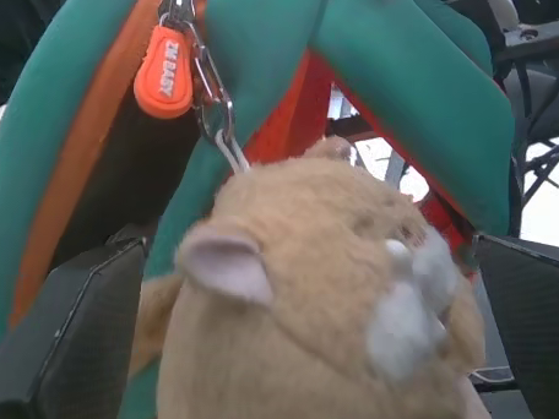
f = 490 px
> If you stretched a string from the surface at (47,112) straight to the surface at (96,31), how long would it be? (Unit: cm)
2.4 cm
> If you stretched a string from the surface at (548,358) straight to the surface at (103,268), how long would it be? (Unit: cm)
7.5 cm
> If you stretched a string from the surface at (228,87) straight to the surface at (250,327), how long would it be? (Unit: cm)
6.6 cm
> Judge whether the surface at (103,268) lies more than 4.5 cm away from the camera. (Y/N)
Y
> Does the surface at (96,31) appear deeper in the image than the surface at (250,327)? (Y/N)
Y
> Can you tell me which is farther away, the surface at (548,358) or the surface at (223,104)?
the surface at (223,104)
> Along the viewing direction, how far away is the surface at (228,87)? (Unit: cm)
12.0 cm
